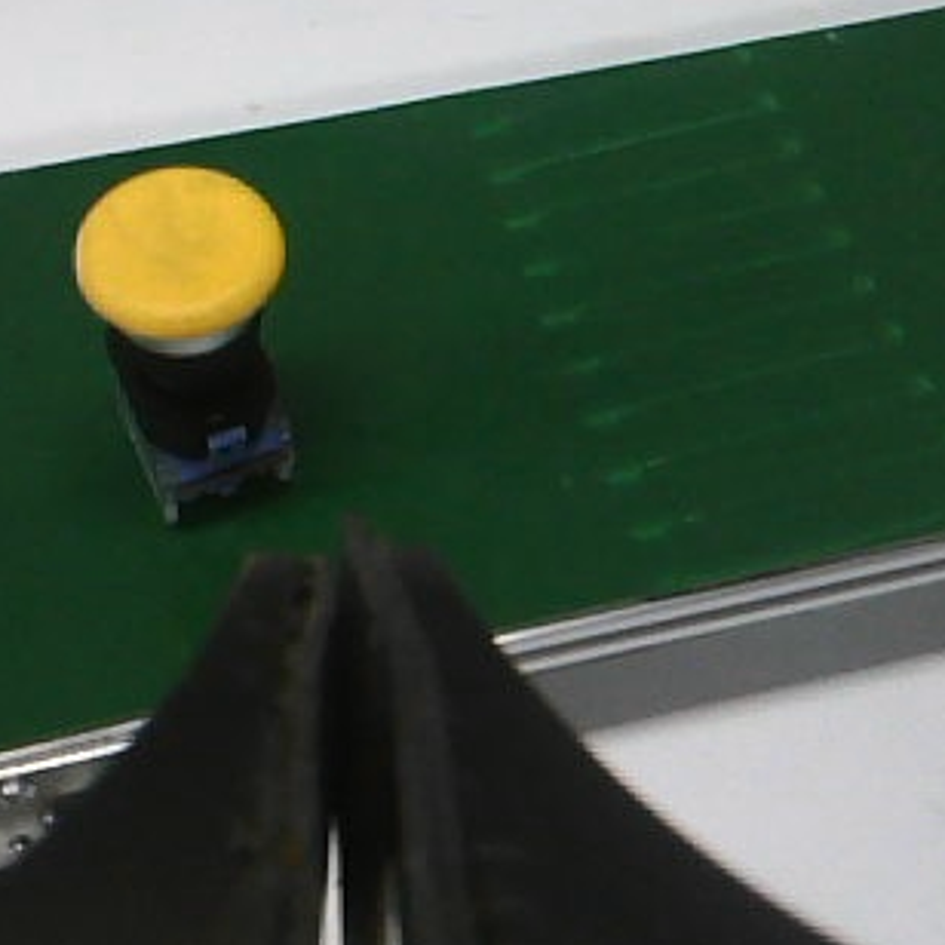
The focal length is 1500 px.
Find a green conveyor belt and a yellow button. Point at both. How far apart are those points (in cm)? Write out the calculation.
Green conveyor belt: pixel (823, 296), depth ≈ 35.7 cm
Yellow button: pixel (182, 250), depth ≈ 26.9 cm
Difference across the image ≈ 14.3 cm
Depth difference = 35.7 − 26.9 = 8.8 cm
Total distance = √(difference across the image² + depth difference²) = √(14.3² + 8.8²) = 16.8 cm
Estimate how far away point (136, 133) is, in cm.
47.7
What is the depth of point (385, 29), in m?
0.505
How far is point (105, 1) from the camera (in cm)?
51.1
